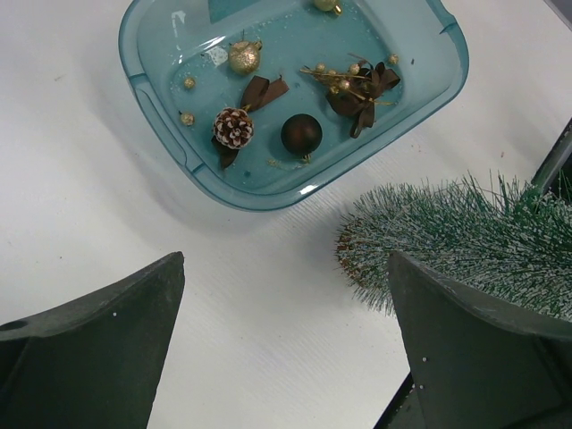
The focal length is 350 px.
Query: If the dark brown ball @ x=300, y=134 is tapped gently on its left side as the camera sees it, so it shifts a bit, are the small gold ball @ x=188, y=118 and the dark brown ball @ x=300, y=134 further apart or closer together afterwards?
Result: Further apart
Query: Is the small gold ball @ x=188, y=118's pixel column index in the image lower than the dark brown ball @ x=300, y=134's?
Result: Yes
